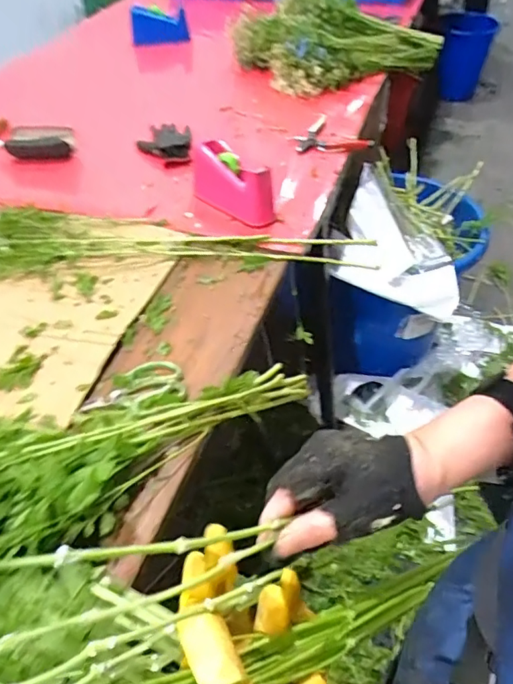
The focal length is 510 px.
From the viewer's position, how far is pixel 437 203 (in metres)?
1.512

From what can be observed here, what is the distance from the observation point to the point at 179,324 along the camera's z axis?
0.835 meters

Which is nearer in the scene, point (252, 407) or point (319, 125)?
point (252, 407)

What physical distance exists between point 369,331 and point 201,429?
1.033 meters

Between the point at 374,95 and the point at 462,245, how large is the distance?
598 mm

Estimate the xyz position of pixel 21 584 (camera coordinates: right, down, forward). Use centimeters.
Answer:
(-22.1, 22.9, 48.2)

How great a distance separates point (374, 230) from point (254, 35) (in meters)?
0.853

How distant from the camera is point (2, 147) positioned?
4.000ft

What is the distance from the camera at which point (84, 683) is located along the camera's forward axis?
0.278 m

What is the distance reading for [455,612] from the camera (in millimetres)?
311

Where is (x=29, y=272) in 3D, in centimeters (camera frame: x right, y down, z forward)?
(-40.4, -12.3, 91.1)

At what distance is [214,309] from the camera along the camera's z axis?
85.0 cm

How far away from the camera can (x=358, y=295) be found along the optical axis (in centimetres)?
150.7

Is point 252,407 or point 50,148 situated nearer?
point 252,407

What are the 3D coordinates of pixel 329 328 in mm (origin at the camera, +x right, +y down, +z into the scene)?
(225, -42, 1574)

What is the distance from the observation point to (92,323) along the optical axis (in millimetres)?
822

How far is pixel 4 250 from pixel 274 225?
19.90 inches

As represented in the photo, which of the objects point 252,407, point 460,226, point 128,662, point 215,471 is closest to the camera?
point 128,662

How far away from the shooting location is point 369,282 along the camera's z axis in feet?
4.086

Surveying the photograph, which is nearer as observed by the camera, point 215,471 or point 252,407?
point 252,407

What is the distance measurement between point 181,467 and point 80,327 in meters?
0.308

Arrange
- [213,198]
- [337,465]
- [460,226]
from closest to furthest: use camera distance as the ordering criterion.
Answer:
[337,465]
[213,198]
[460,226]

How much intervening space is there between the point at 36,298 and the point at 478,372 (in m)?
1.479
